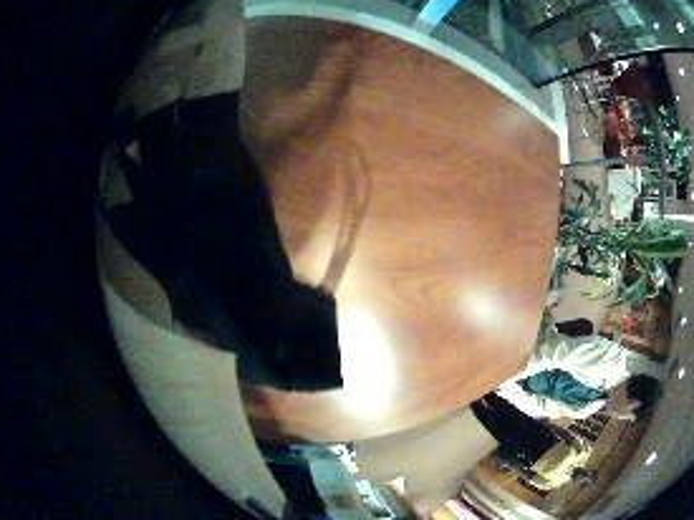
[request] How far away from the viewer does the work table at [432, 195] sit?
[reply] approx. 19.5 centimeters
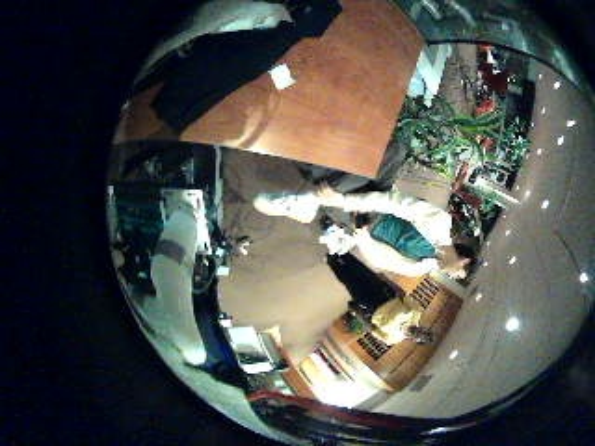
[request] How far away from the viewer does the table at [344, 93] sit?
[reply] approx. 28.1 centimeters
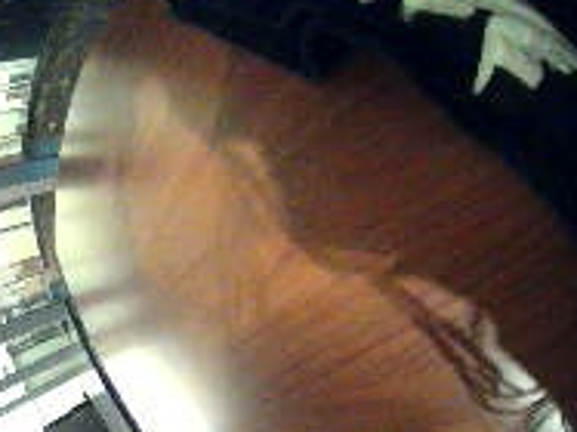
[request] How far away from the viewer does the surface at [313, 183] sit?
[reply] approx. 9.8 centimeters
